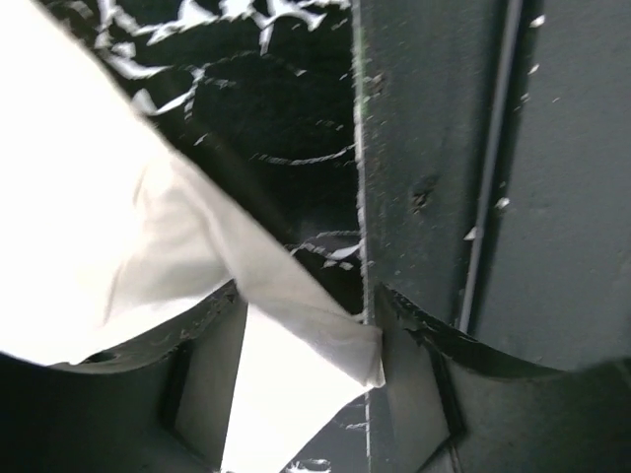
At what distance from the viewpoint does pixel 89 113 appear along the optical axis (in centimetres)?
11.7

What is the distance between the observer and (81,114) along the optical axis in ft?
0.386

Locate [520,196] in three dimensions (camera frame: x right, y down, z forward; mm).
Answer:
(62, -13, 117)

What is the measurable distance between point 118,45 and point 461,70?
9.7 cm

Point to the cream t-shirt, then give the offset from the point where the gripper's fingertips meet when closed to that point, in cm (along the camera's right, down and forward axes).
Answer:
[297, 345], offset (-0.6, 2.3, 0.7)

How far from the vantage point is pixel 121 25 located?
107mm

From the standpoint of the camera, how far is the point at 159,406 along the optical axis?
2.61 inches

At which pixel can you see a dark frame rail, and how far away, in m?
[424,148], 0.116 m

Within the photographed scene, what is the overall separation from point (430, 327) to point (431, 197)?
46 mm

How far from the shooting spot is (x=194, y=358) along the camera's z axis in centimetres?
8.4

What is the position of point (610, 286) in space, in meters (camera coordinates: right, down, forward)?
(0.099, 0.016, 0.128)

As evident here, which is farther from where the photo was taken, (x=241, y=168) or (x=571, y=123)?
(x=241, y=168)

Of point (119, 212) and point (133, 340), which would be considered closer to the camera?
point (133, 340)

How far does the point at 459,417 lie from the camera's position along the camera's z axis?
0.203ft

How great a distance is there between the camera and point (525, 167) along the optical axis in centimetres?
11.1

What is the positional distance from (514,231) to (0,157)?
16.9cm

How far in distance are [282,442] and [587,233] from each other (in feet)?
0.561

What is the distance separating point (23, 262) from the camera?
0.144 metres

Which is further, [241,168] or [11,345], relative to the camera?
[11,345]
